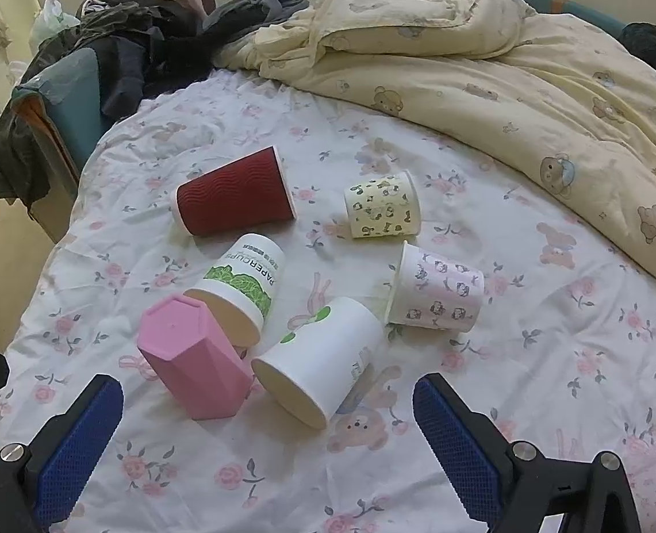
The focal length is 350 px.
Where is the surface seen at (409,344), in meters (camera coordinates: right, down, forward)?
(0.068, 0.063, 0.281)

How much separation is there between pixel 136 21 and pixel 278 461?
3.424 ft

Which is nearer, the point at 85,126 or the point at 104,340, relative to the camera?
the point at 104,340

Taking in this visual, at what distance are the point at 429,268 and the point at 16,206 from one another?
7.119 feet

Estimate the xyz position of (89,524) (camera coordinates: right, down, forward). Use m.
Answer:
(-0.169, 0.197, 0.167)

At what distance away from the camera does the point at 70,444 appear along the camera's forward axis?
0.06 meters

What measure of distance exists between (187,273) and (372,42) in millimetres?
469

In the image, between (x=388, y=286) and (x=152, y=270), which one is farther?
(x=152, y=270)

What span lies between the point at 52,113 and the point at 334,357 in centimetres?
59.4

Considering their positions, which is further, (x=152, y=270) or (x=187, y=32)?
(x=187, y=32)

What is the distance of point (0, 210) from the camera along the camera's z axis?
1426 mm

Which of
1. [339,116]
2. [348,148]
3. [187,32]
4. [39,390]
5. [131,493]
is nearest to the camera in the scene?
[131,493]

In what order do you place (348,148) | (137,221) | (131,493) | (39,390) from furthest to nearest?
(348,148), (137,221), (39,390), (131,493)

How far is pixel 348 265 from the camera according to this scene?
34.3 centimetres

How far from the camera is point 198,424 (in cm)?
24.2

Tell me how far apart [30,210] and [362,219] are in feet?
3.15

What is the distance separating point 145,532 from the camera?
17.4 cm

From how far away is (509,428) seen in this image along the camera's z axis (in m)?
0.22

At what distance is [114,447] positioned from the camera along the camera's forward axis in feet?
0.72

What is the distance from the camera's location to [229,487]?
207 millimetres

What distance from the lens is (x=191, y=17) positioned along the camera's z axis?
3.002 feet

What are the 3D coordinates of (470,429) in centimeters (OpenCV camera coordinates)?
(3.9, 4.1, 8.1)

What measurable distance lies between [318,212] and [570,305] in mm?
289
